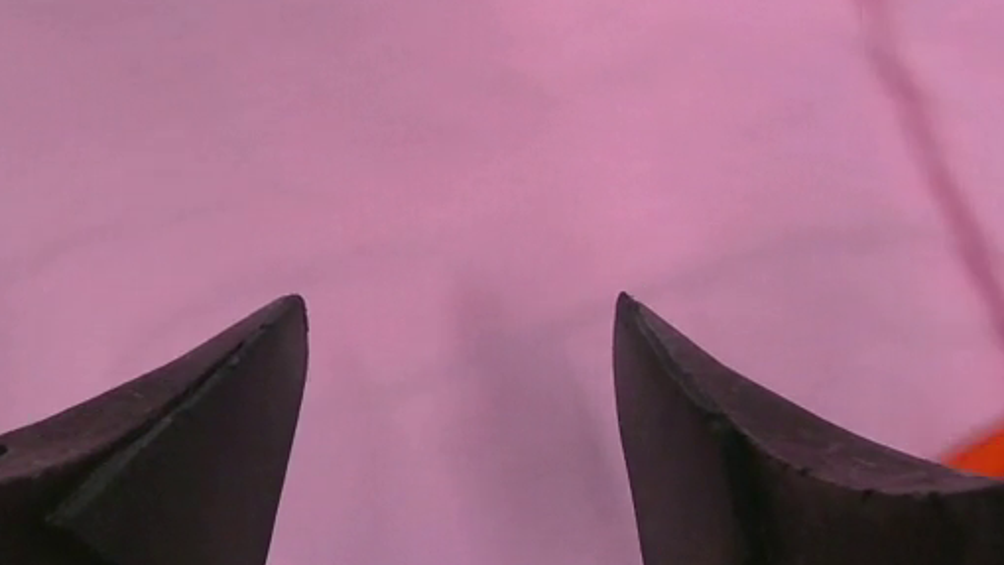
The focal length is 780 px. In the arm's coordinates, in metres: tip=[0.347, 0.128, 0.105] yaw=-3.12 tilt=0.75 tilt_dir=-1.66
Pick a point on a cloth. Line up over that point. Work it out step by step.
Cloth: pixel (457, 48)
Where the gripper would land: (438, 242)
Offset right in the image ≈ 0.006 m
Offset up in the image ≈ 0.058 m
Image right, in the arm's axes = (cos(yaw), sin(yaw)) = (cos(-3.12), sin(-3.12)) = (-1.000, -0.022)
Image up, in the arm's axes = (-sin(yaw), cos(yaw)) = (0.022, -1.000)
Move = offset right × image right + offset up × image up = 0.006 × (-1.000, -0.022) + 0.058 × (0.022, -1.000) = (-0.005, -0.058) m
New position = tip + move = (0.347, 0.128) + (-0.005, -0.058) = (0.342, 0.070) m
Length of the move = √((-0.005)² + (-0.058)²) = 0.058 m
Lined up to begin with (within 0.02 m)? 0.058 ≥ 0.02, so no
